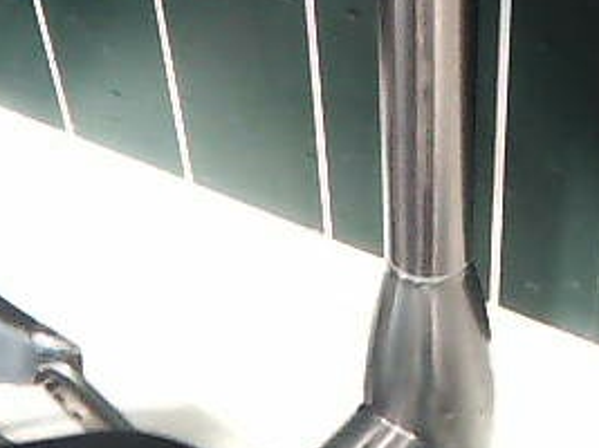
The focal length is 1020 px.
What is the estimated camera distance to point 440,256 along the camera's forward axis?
0.862 feet

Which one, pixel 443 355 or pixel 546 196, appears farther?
pixel 546 196

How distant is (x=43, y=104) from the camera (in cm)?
49.8

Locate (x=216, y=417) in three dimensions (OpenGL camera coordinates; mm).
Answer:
(-34, -79, -425)

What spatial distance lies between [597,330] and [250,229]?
154 millimetres

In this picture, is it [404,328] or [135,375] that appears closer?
[404,328]

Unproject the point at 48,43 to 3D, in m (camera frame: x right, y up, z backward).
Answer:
(-0.115, 0.083, -0.469)

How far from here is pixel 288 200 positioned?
1.386ft

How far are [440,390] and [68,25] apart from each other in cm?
25.6

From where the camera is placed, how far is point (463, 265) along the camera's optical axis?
26.9 centimetres

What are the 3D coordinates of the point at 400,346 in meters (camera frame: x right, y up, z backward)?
(0.028, -0.033, -0.279)

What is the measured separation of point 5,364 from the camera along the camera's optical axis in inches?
10.42

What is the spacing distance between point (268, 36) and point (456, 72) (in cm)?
15.9

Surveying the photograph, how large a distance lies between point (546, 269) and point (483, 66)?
3.13 inches

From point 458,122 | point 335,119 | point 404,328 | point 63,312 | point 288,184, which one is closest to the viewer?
point 458,122

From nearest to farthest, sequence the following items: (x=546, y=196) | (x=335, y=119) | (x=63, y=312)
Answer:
(x=546, y=196) → (x=335, y=119) → (x=63, y=312)

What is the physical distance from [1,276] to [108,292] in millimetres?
57

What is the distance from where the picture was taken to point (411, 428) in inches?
11.61

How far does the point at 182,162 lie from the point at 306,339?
9.5 cm

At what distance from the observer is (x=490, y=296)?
38.1 centimetres

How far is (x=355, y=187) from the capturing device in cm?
39.2

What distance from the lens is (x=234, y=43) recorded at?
1.283 feet

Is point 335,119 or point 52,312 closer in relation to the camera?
point 335,119
